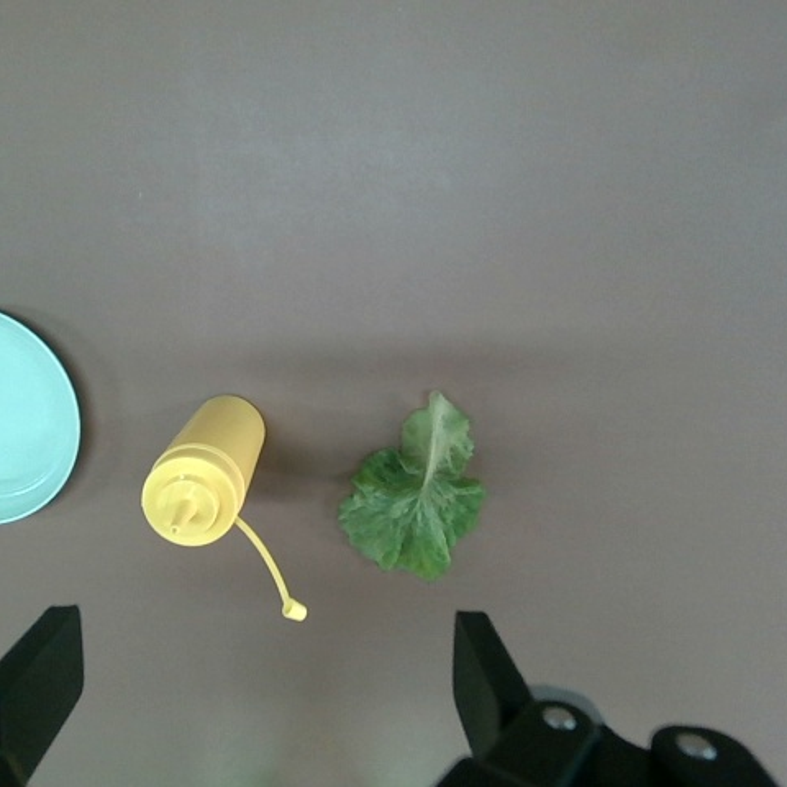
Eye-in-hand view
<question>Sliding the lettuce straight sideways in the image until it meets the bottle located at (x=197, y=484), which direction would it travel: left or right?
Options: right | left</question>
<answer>left</answer>
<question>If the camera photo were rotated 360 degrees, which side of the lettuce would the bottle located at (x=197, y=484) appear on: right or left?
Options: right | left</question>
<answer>left</answer>
